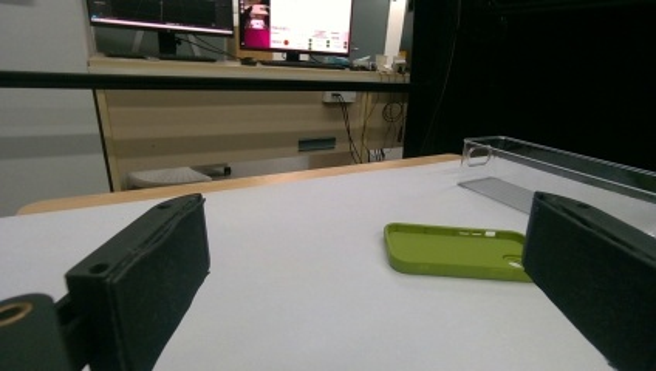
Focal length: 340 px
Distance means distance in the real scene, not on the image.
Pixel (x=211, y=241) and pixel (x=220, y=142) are 1.23 metres apart.
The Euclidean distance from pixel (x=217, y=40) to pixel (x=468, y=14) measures 1.33 metres.
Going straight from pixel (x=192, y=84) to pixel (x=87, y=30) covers 0.58 metres.
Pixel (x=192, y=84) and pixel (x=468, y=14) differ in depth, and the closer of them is pixel (x=192, y=84).
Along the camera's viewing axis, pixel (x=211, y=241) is 0.33 metres out.
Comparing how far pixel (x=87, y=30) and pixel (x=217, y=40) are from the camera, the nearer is pixel (x=87, y=30).
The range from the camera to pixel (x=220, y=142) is 1.48 metres.
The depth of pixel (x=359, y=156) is 1.88 metres.
